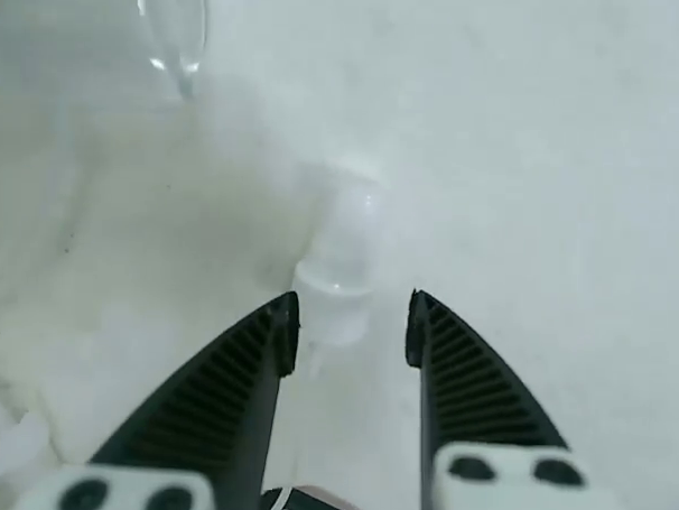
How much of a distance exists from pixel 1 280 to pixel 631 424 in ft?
0.699

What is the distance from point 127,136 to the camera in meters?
0.141

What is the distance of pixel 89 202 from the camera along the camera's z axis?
0.151 meters

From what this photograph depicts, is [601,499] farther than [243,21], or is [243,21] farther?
[243,21]

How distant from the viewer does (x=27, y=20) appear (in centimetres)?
13.0

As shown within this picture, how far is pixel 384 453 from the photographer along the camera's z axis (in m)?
0.185

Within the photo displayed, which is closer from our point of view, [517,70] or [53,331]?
[517,70]

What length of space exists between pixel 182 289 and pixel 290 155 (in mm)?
58

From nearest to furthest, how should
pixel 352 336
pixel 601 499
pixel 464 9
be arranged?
pixel 601 499
pixel 464 9
pixel 352 336

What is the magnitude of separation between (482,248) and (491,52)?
2.07 inches

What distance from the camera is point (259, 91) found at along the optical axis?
0.130 meters

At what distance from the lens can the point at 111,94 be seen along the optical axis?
13.6cm

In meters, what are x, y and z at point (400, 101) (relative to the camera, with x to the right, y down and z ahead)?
(0.015, -0.039, 0.128)

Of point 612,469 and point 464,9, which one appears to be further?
point 612,469

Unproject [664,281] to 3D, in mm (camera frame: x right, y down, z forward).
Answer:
(94, 8, 144)

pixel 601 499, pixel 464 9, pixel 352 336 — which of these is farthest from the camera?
pixel 352 336

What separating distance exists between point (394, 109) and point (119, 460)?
0.320ft

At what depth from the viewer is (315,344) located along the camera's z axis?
0.542 feet

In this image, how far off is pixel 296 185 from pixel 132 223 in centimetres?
5.2

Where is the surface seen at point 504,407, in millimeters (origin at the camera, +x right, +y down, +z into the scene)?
(31, 28, 93)

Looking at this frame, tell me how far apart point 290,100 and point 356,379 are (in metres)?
0.093

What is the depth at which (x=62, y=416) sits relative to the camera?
18.9 cm

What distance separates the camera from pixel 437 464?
0.259 ft
